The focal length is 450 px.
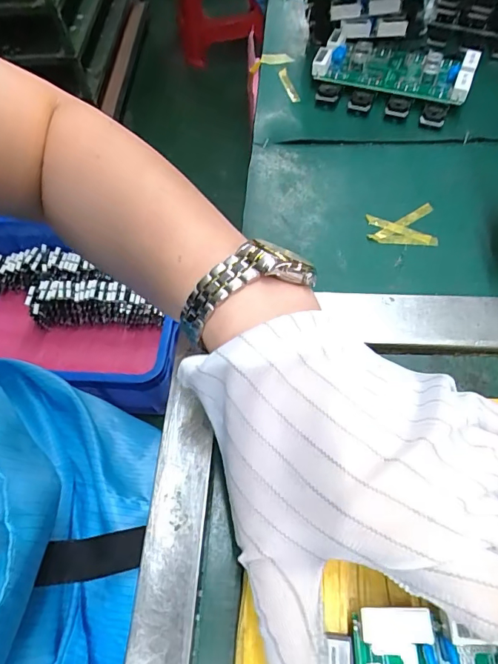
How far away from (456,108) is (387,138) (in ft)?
0.179

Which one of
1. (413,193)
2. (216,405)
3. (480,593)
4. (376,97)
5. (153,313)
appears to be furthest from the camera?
(153,313)

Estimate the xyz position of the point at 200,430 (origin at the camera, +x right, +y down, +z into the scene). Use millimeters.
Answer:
(-23, 46, 210)

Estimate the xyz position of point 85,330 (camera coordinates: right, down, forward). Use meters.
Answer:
(-0.423, -0.005, 1.167)

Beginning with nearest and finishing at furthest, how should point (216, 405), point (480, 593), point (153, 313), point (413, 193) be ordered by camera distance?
1. point (480, 593)
2. point (216, 405)
3. point (413, 193)
4. point (153, 313)

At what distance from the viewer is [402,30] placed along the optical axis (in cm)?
35.4

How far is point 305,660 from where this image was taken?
140mm

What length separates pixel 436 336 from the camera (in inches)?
8.92

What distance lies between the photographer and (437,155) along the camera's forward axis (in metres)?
0.296

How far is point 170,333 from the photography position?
90.9 cm

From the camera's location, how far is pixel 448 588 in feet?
0.413

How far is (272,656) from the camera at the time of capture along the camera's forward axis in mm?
143

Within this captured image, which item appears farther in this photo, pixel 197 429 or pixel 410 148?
pixel 410 148

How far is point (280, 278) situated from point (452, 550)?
0.111m

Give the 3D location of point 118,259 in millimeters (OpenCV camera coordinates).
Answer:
(-70, -39, 243)

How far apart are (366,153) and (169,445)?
226 mm

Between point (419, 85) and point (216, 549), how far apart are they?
0.321m

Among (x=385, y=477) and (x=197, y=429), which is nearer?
(x=385, y=477)

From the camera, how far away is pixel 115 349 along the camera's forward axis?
1183mm

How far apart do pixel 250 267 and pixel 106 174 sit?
11.2 centimetres

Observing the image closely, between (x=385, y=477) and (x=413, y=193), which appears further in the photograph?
(x=413, y=193)

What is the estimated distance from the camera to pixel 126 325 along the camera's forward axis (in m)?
1.135

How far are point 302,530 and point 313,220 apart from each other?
0.183m
